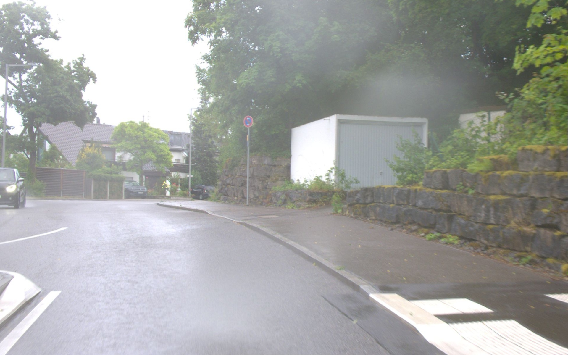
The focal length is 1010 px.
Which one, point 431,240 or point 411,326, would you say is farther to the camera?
point 431,240

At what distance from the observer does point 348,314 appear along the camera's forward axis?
953 cm

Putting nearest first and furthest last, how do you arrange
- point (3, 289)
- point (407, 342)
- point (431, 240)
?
point (407, 342) → point (3, 289) → point (431, 240)

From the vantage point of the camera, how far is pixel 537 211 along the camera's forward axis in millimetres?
13658

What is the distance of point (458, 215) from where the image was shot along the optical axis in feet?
55.3

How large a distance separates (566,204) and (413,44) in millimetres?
27122

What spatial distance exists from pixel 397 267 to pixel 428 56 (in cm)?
2424

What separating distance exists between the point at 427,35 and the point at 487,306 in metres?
31.4

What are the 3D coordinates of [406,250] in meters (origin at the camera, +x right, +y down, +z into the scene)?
(1.79, 1.09, 14.59)

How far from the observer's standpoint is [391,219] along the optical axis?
20.4m

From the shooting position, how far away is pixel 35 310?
32.1 feet

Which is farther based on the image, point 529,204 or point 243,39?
point 243,39

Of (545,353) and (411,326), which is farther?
(411,326)

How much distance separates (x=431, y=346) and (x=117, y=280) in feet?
17.2

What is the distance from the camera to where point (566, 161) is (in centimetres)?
1316

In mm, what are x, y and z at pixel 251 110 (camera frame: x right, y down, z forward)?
(-1240, -2530, 40472)

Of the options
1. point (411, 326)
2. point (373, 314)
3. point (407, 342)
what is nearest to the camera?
point (407, 342)

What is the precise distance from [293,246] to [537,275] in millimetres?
5516

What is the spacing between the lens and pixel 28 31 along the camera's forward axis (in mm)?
64602

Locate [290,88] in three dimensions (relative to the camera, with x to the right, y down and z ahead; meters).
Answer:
(0.33, -3.45, 41.48)

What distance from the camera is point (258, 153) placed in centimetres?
3925

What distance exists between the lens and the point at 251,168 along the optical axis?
40.4 meters

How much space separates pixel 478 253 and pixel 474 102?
77.5 ft
